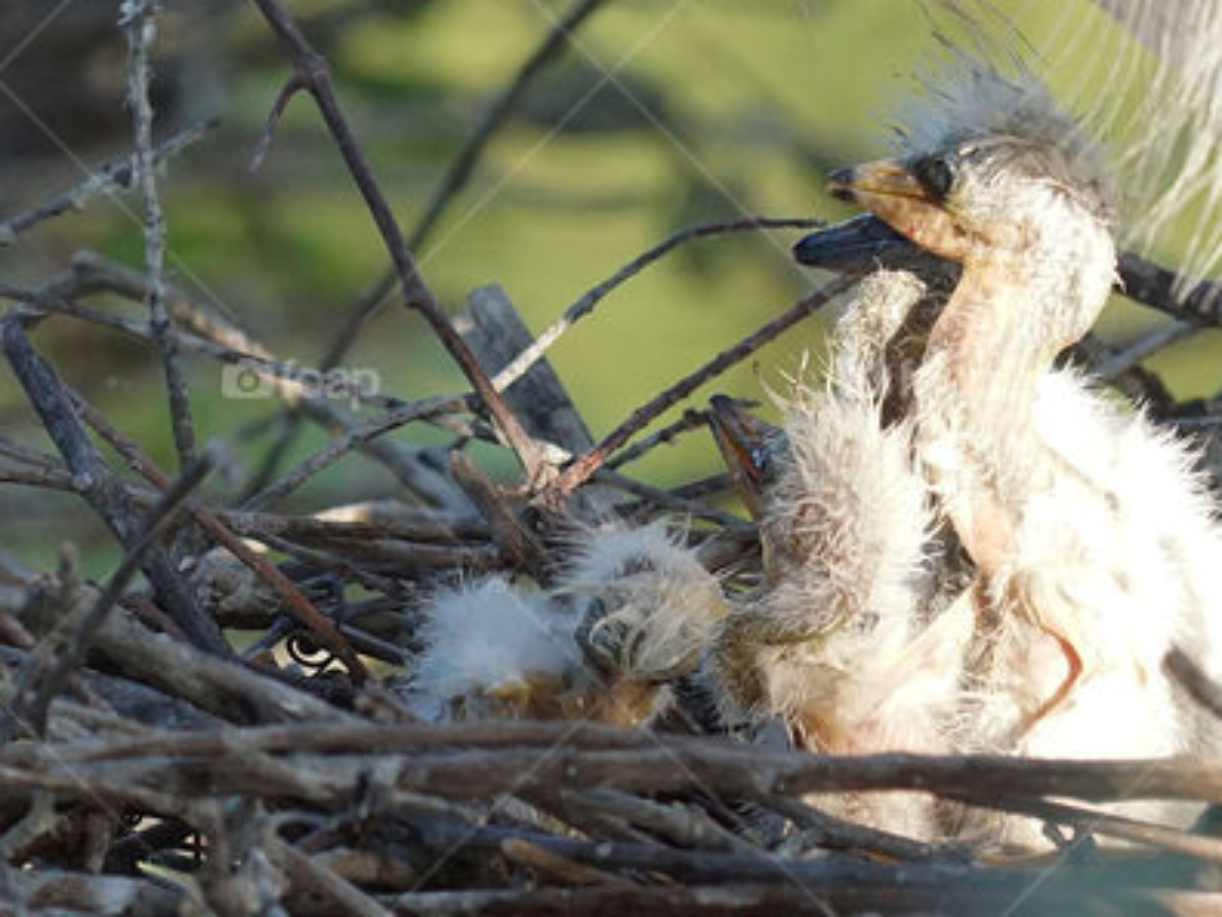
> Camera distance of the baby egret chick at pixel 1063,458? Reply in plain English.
The baby egret chick at pixel 1063,458 lies at roughly 61.4 cm from the camera.
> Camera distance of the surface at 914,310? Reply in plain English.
The surface at 914,310 lies at roughly 62.4 cm from the camera.
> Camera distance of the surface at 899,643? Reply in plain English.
The surface at 899,643 lies at roughly 58.6 cm from the camera.
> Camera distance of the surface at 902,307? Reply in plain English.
The surface at 902,307 lies at roughly 62.5 cm from the camera.
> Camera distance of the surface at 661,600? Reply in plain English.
The surface at 661,600 lies at roughly 55.6 cm from the camera.
